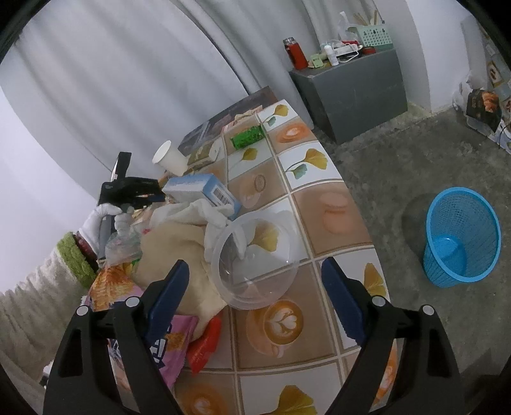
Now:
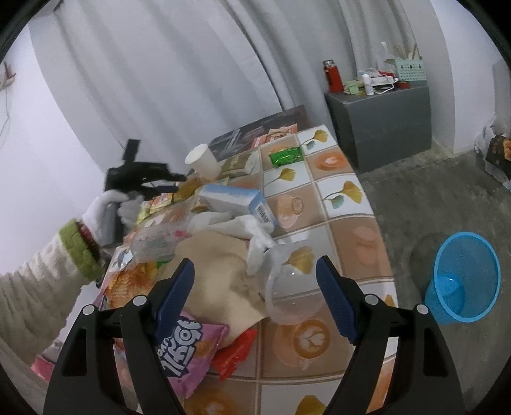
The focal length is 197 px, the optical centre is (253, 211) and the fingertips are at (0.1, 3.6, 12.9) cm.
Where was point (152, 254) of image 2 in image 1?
[127, 254]
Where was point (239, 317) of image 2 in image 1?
[204, 306]
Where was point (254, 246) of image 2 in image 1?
[210, 230]
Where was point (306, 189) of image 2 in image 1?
[267, 165]
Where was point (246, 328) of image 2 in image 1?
[211, 317]
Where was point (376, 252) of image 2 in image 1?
[348, 218]
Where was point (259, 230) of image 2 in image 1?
[214, 213]
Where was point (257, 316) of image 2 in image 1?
[221, 303]
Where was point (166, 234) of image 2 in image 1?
[137, 234]
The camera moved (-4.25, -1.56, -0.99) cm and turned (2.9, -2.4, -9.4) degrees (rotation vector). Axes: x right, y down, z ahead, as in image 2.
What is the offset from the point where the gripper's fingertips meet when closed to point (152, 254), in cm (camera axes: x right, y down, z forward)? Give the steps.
Same point in image 1: (127, 254)
Lens distortion: too large to triangulate
Estimated depth ≈ 23.8 cm
Right of the camera ≈ -13.7 cm
Down from the camera ≈ 5.9 cm
Offset = (right, down, depth) − fingertips = (-13.7, 5.9, 23.8) − (0.1, 3.6, 12.9) = (-13.8, 2.3, 10.9) cm
Between the fingers? no
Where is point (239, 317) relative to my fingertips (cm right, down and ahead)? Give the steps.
Same point in image 1: (204, 306)
Lens distortion: too large to triangulate
Estimated depth ≈ 17.9 cm
Right of the camera ≈ -1.5 cm
Down from the camera ≈ 10.8 cm
Offset = (right, down, depth) − fingertips = (-1.5, 10.8, 17.9) − (0.1, 3.6, 12.9) = (-1.6, 7.2, 5.0) cm
Between the fingers? no
